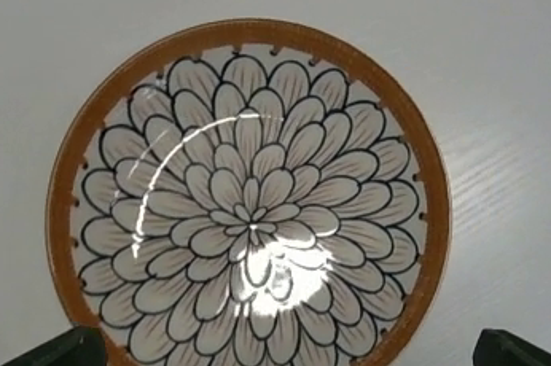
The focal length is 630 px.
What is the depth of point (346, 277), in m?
0.338
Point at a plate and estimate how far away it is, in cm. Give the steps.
Location: (249, 201)
Endpoints: (48, 221), (448, 221)
Size in pixels = 448 - 48 = 400 px
Real size ≈ 20.3 cm
Distance from the camera = focal length × real size / size in pixels = 630 × 20.3 / 400 = 32.0 cm
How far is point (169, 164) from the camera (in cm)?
34.7
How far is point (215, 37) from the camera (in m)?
0.328
